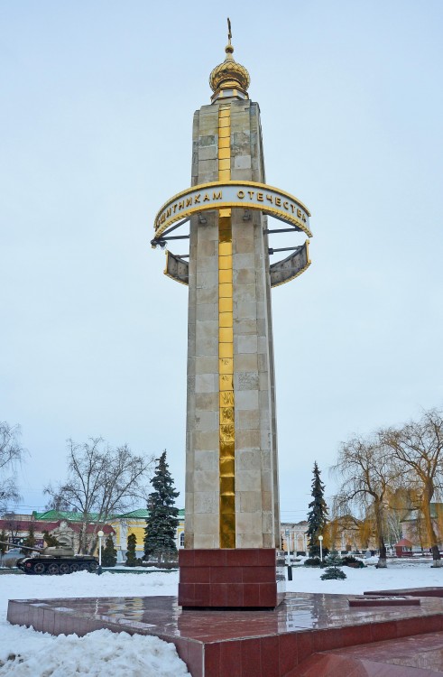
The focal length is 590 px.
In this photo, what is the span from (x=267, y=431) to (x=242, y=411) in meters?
0.66

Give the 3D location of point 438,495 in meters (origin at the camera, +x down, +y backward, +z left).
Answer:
(8.61, -32.69, -11.97)

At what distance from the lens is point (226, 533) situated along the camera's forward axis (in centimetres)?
1162

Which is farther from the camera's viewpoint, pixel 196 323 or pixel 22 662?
pixel 196 323

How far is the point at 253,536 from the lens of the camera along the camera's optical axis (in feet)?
37.8

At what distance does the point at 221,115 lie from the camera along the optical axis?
14562mm

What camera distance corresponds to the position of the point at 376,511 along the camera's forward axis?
34969 millimetres

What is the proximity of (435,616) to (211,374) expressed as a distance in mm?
6005

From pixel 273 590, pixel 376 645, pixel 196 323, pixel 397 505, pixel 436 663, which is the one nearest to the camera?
pixel 436 663

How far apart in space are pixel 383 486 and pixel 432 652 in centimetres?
2926

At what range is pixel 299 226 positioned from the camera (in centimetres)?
1417

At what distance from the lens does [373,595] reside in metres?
13.2

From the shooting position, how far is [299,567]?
4084cm

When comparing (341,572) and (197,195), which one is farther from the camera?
(341,572)

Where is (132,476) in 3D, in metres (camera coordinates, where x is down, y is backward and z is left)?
(10.64, -45.94, 6.91)

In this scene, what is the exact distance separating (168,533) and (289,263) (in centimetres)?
3360

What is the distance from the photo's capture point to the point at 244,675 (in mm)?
6805

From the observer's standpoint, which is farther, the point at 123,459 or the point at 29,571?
the point at 123,459

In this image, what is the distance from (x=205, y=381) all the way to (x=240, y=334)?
4.14 feet

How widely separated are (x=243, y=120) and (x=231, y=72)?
2.29m

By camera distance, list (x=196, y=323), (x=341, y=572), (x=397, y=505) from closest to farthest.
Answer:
1. (x=196, y=323)
2. (x=341, y=572)
3. (x=397, y=505)

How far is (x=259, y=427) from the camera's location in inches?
474

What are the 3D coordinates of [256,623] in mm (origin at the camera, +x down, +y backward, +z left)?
(4118, -8594, -509)
